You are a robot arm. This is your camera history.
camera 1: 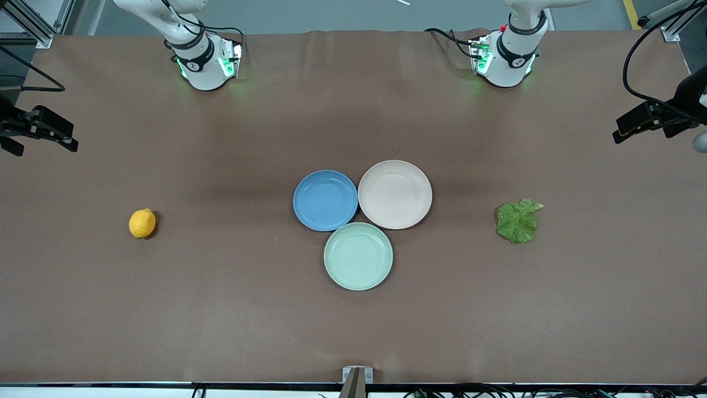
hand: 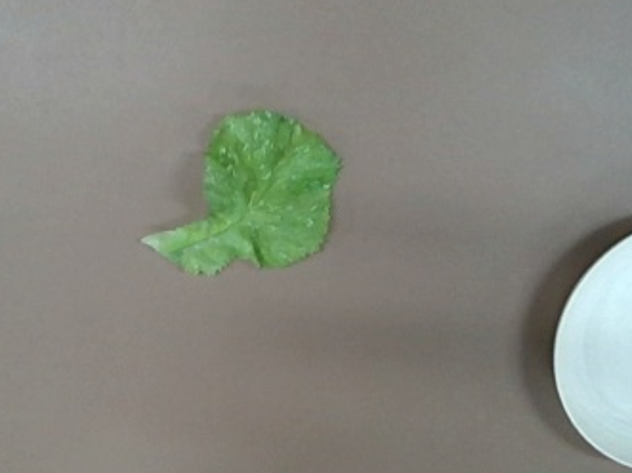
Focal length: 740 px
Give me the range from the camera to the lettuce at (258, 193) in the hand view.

about 23.9 inches

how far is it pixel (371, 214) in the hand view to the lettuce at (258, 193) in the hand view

about 3.8 inches

